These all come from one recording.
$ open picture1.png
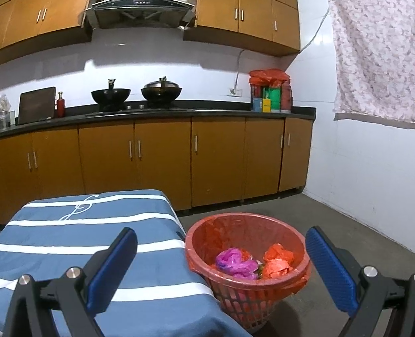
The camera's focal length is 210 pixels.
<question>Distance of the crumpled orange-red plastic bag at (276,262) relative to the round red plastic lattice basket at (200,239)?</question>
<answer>Approximately 19.4 centimeters</answer>
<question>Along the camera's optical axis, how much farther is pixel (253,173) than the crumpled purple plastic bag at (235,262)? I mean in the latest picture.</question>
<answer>Approximately 118.4 centimeters</answer>
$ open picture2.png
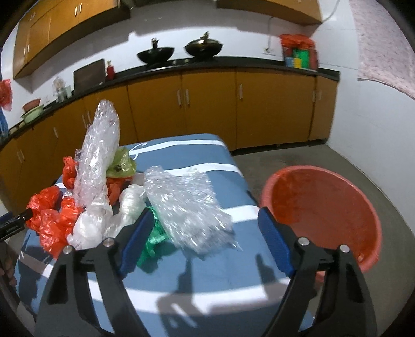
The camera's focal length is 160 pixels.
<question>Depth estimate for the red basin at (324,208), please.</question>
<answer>Approximately 32.7 centimeters</answer>
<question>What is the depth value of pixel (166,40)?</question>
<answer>Approximately 114.0 centimeters</answer>
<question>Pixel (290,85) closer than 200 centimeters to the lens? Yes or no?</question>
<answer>Yes</answer>
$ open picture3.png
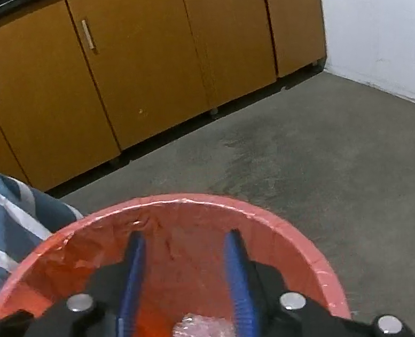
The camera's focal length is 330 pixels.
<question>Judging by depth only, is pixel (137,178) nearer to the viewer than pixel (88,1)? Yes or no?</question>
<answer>No</answer>
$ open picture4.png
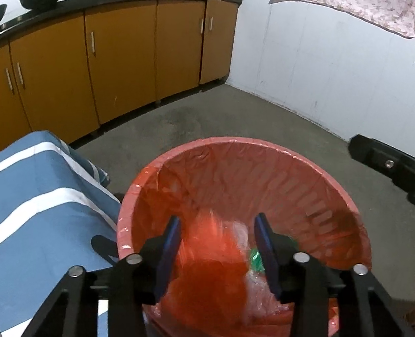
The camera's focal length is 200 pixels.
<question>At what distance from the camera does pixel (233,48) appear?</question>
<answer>Approximately 147.8 centimeters</answer>
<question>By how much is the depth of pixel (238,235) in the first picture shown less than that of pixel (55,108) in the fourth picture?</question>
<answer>20.8 centimeters</answer>
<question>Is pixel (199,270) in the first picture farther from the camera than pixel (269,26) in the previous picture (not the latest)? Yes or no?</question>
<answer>No</answer>
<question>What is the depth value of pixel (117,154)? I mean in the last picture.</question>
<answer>Approximately 98.6 centimeters</answer>
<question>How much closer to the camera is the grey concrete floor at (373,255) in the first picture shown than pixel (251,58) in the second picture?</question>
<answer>46.4 centimeters</answer>
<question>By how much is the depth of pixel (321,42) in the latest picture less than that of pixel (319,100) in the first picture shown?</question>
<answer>61.3 centimeters</answer>
